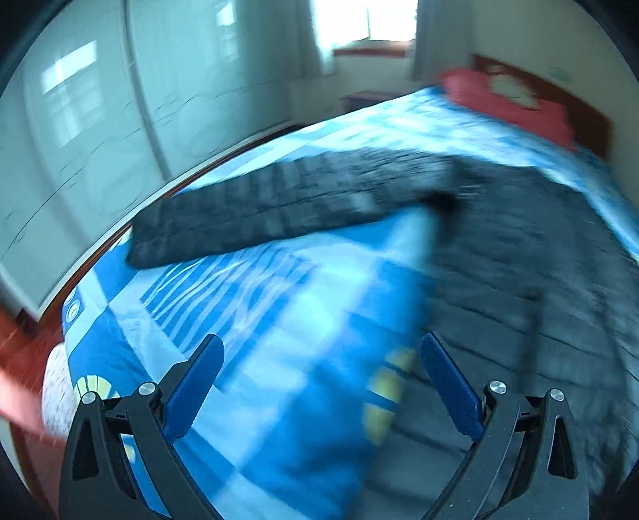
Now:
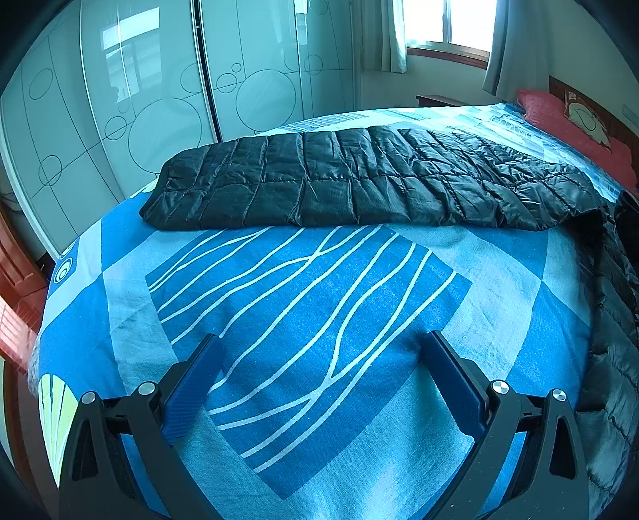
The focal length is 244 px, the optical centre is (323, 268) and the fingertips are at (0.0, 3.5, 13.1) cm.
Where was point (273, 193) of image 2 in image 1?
[206, 234]
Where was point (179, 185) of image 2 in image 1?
[147, 237]
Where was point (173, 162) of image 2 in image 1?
[138, 220]
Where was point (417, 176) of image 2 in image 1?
[297, 201]
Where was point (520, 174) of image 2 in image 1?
[384, 176]
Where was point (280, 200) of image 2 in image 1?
[210, 238]
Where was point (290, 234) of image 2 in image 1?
[218, 258]
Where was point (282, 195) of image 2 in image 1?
[211, 235]
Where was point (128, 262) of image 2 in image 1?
[125, 293]
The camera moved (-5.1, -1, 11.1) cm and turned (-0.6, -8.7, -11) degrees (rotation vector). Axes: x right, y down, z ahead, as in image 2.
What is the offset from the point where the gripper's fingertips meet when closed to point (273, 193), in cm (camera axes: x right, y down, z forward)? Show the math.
In image 1: (206, 234)
Lens distortion: too large to triangulate
Depth ≈ 17.8 cm
Right of the camera ≈ -3.8 cm
Down from the camera ≈ -5.7 cm
Offset = (right, down, depth) - fingertips = (-3.8, -5.7, 17.8) - (0.0, 3.5, 13.1) = (-3.8, -9.2, 4.7) cm
Between the fingers? no
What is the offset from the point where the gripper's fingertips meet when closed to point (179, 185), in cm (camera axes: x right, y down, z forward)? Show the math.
In image 1: (147, 237)
Lens distortion: too large to triangulate
Depth ≈ 20.0 cm
Right of the camera ≈ -14.2 cm
Down from the camera ≈ -8.1 cm
Offset = (right, down, depth) - fingertips = (-14.2, -8.1, 20.0) - (0.0, 3.5, 13.1) = (-14.2, -11.6, 6.9) cm
Between the fingers? no
